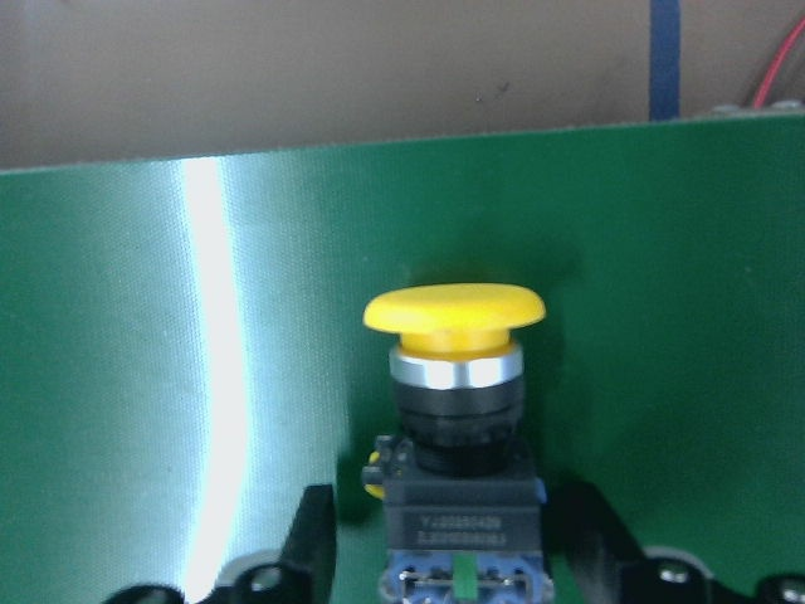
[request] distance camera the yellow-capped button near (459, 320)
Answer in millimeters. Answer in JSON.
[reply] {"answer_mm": 129}
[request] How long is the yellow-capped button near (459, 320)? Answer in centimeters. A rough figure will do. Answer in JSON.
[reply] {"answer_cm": 4}
